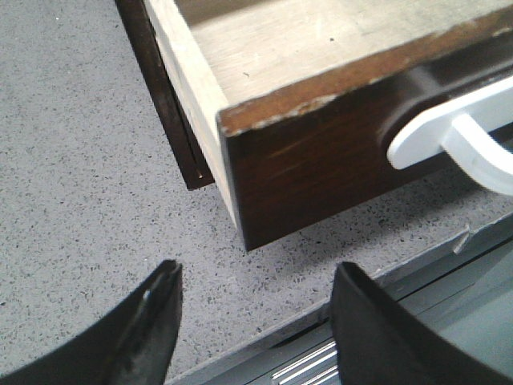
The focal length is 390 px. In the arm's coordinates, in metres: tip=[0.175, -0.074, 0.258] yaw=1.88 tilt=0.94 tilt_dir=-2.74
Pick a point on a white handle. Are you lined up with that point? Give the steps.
White handle: at (458, 137)
Spot straight below the gripper: (275, 366)
Offset right in the picture ≈ 0.068 m
Offset up in the picture ≈ 0.049 m
Picture right, in the arm's axes = (cos(yaw), sin(yaw)) = (cos(1.88), sin(1.88)) = (-0.304, 0.953)
Picture up, in the arm's axes = (-sin(yaw), cos(yaw)) = (-0.953, -0.304)
Move = offset right * picture right + offset up * picture up = 0.068 * (-0.304, 0.953) + 0.049 * (-0.953, -0.304) = (-0.067, 0.050) m
Goal = tip + move = (0.175, -0.074) + (-0.067, 0.050) = (0.108, -0.024) m
Distance to move = sqrt((-0.067)^2 + 0.050^2) = 0.084 m
Lined up (within 0.02 m)? 0.084 >= 0.02, so no
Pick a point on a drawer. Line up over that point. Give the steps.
Drawer: at (313, 153)
Spot straight below the gripper: (275, 366)
Offset right in the picture ≈ 0.019 m
Offset up in the picture ≈ 0.035 m
Picture right, in the arm's axes = (cos(yaw), sin(yaw)) = (cos(1.88), sin(1.88)) = (-0.304, 0.953)
Picture up, in the arm's axes = (-sin(yaw), cos(yaw)) = (-0.953, -0.304)
Move = offset right * picture right + offset up * picture up = 0.019 * (-0.304, 0.953) + 0.035 * (-0.953, -0.304) = (-0.039, 0.007) m
Goal = tip + move = (0.175, -0.074) + (-0.039, 0.007) = (0.136, -0.067) m
Distance to move = sqrt((-0.039)^2 + 0.007^2) = 0.040 m
Already lined up (within 0.02 m)? 0.040 >= 0.02, so no
